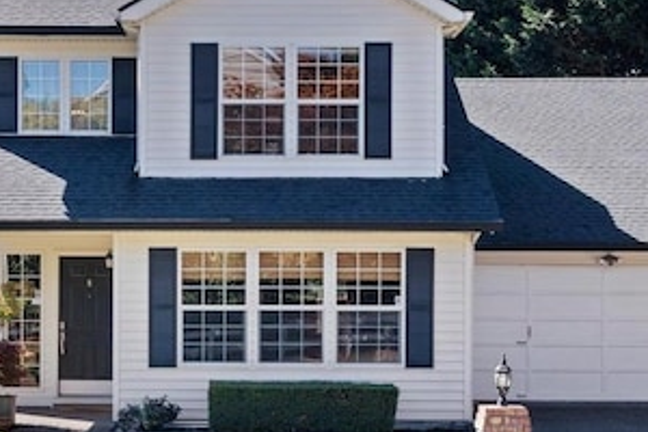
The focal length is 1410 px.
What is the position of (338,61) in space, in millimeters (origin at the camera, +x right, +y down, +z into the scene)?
(204, -2216, 20200)

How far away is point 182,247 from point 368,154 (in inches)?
117

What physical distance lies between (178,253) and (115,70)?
3582 millimetres

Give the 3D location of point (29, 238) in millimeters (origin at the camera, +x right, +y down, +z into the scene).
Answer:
(-4519, 357, 21425)

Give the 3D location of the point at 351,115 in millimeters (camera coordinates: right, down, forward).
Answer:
(387, -1443, 20266)

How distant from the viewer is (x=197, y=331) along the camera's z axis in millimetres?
19798

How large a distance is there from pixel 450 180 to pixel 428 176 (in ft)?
1.02

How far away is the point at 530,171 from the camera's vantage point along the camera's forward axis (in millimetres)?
23330

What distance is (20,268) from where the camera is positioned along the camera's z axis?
21.8 m

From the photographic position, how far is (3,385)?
19183mm

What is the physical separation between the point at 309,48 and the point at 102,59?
3536 mm

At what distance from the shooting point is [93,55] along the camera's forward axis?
2160 centimetres

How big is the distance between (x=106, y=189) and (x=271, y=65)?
2.95m

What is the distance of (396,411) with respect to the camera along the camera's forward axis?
19.5 m

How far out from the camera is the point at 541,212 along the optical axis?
22261mm

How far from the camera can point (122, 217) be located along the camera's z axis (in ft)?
63.2

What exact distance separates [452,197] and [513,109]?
598 cm

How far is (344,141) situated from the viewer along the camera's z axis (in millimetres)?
20301
